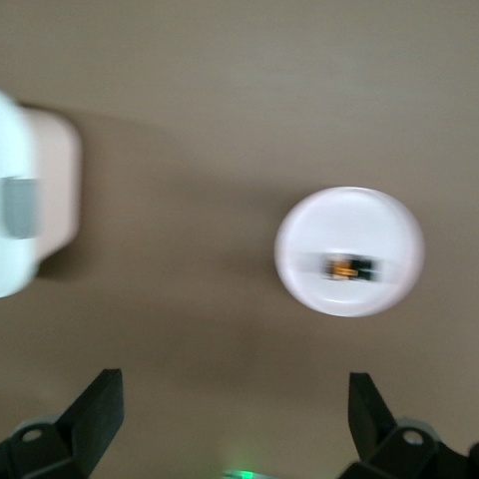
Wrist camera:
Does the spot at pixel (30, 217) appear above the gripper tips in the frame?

Yes.

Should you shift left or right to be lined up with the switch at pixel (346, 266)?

Right.

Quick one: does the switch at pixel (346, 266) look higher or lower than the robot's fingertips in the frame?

In the frame, the switch at pixel (346, 266) appears higher than the robot's fingertips.

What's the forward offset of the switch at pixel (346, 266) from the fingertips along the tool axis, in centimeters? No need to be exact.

35 centimeters in the pointing direction.

